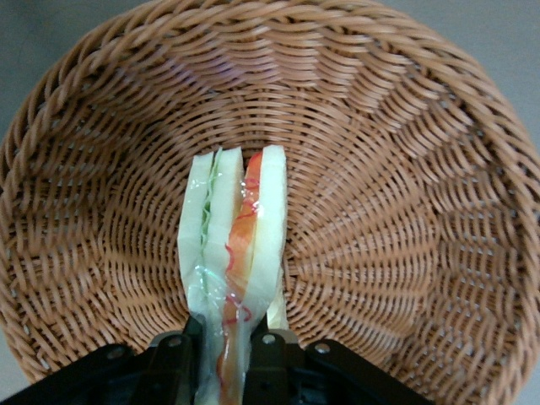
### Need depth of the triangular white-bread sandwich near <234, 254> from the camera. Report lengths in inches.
5.6 in

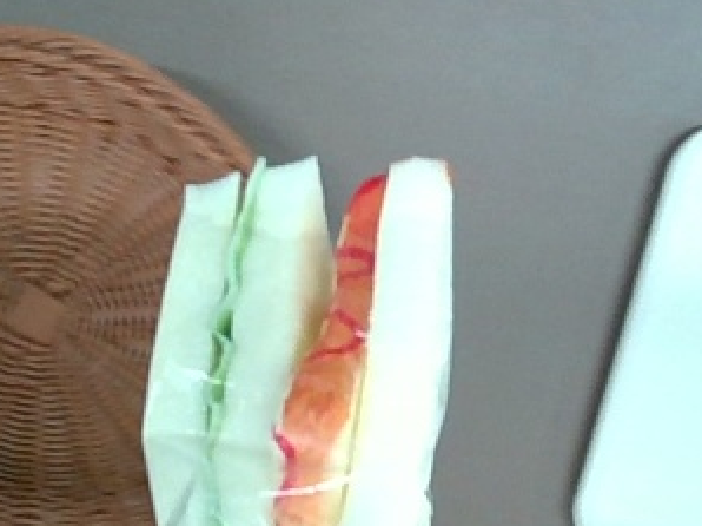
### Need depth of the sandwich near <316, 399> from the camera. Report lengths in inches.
5.2 in

